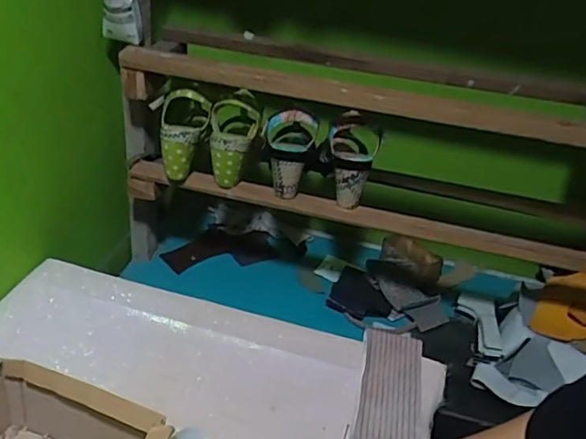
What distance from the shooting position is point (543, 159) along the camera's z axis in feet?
3.470

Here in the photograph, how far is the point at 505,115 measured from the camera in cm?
76.3

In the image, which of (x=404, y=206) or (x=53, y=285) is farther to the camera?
(x=404, y=206)

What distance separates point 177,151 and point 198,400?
0.383 meters

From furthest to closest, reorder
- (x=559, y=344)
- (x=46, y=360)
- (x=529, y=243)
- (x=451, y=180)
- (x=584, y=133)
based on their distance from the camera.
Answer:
(x=451, y=180) → (x=559, y=344) → (x=529, y=243) → (x=584, y=133) → (x=46, y=360)

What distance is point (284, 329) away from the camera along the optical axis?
2.537 ft

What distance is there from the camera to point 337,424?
2.211ft

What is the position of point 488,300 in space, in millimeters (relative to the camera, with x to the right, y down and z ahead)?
(383, 159, 1093)

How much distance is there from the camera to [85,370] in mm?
675

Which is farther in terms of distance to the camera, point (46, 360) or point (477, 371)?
point (477, 371)

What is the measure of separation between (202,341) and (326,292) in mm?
417

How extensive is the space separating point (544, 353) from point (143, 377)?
659mm

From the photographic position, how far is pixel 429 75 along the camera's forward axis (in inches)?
36.17

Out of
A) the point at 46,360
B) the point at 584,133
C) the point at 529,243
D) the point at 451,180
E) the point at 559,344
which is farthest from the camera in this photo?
the point at 451,180

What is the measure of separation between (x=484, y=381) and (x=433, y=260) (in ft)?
1.034

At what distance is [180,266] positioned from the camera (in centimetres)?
109.6

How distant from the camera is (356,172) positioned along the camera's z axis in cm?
84.0

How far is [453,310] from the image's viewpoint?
3.478ft

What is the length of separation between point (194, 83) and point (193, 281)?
43.7 centimetres

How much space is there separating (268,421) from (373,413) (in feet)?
0.433

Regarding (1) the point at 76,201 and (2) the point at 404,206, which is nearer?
(1) the point at 76,201

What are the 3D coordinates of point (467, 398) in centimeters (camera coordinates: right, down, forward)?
(27.6, 28.3, 87.9)

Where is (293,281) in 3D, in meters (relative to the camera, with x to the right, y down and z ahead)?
(0.000, 0.127, 1.124)
